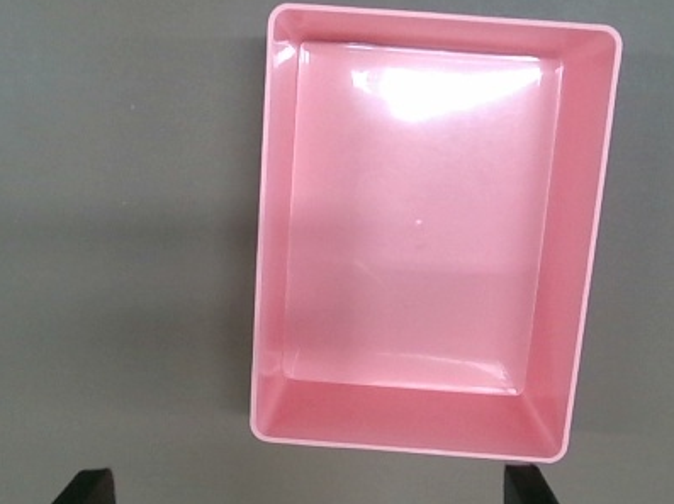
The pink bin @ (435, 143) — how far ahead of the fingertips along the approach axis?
~40.3 centimeters

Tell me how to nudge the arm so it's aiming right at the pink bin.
right: 8.3 centimeters, then up: 9.4 centimeters

